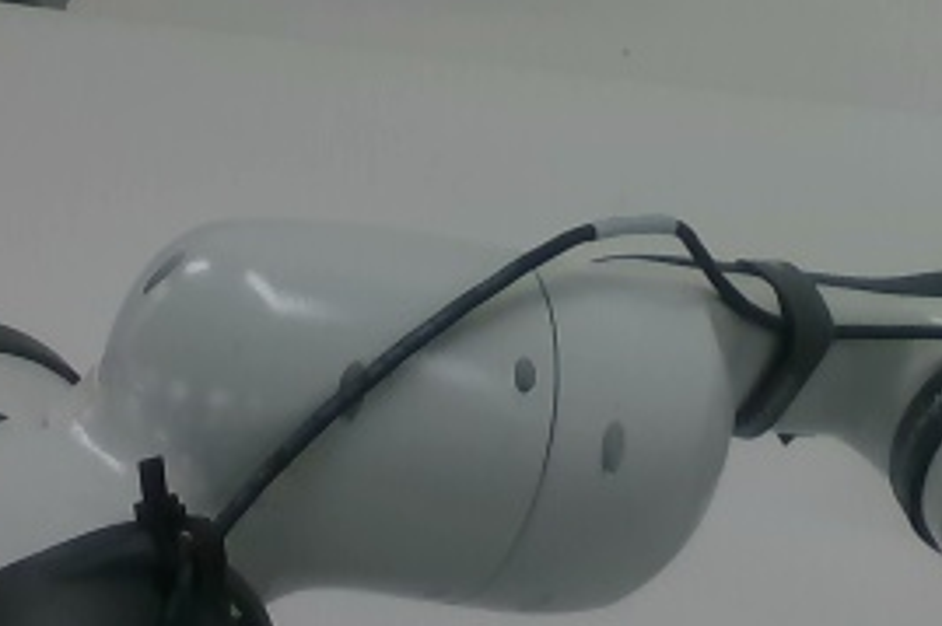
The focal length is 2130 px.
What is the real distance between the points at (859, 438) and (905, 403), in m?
0.03
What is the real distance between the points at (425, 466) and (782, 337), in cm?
21.4
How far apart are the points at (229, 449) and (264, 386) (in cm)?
1.9
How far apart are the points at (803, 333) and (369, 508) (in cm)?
23.3
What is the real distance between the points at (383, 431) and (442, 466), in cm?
2.0
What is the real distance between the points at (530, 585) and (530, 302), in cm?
8.2
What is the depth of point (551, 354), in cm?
60.3
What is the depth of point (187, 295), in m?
0.57
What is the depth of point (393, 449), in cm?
57.7
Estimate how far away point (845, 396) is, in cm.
79.3
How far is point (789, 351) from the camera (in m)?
0.76
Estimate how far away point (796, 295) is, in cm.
76.5
